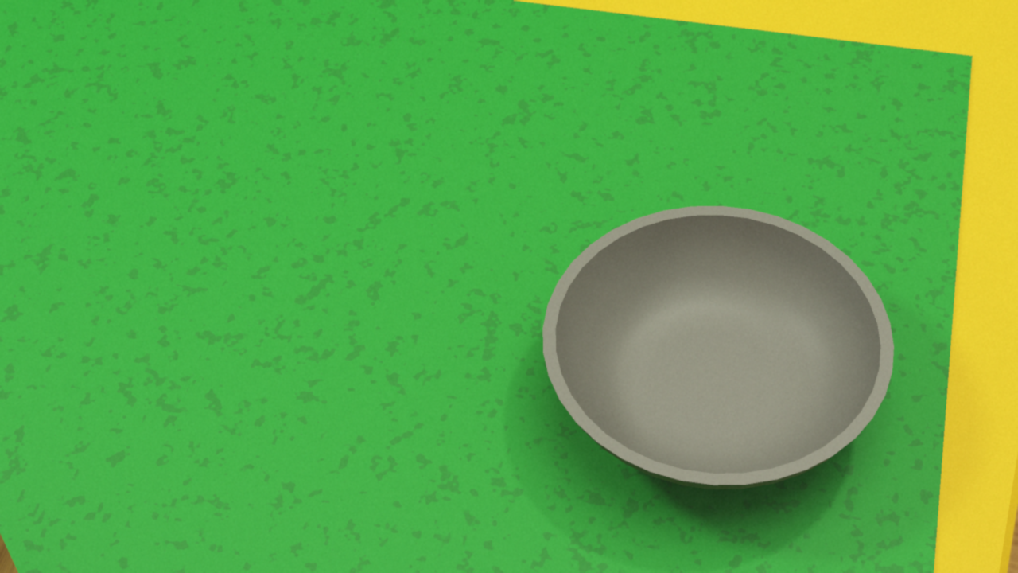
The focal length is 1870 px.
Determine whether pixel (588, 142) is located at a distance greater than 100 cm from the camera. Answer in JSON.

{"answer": false}

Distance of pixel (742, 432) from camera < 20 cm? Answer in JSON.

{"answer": false}

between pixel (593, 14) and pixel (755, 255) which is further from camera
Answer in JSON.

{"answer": "pixel (593, 14)"}

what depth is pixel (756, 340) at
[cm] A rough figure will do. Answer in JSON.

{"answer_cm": 46}

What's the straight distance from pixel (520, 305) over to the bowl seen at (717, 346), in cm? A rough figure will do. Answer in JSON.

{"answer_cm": 5}

